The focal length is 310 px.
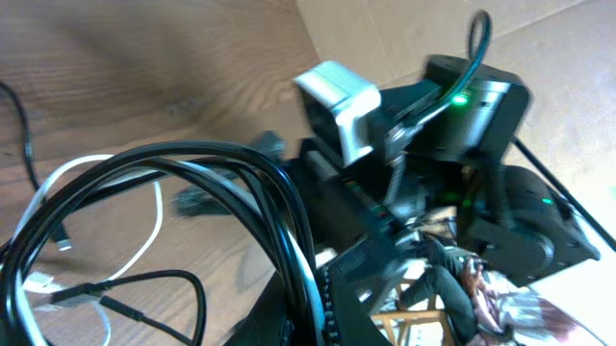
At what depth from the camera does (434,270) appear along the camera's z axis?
1.646 meters

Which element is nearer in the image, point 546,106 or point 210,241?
point 210,241

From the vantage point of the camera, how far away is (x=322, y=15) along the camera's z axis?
2.651 feet

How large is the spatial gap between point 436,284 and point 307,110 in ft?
5.663

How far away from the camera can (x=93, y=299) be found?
28.4 cm

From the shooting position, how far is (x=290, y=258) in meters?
0.076

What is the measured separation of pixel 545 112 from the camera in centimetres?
69.8

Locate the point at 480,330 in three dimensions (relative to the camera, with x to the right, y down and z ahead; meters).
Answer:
(0.880, 0.811, 1.598)

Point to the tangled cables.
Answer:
[274,197]

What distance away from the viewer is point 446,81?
0.191 meters

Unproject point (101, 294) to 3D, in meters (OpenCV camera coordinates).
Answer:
(-0.192, 0.112, 0.284)

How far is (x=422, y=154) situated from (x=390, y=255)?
0.315 ft

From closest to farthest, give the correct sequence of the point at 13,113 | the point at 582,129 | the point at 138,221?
the point at 13,113, the point at 138,221, the point at 582,129

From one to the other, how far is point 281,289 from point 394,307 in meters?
2.045

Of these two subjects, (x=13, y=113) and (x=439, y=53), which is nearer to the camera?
(x=13, y=113)

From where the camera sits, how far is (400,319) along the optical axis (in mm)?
1938

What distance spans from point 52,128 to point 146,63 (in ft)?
0.479

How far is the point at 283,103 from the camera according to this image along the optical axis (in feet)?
2.110
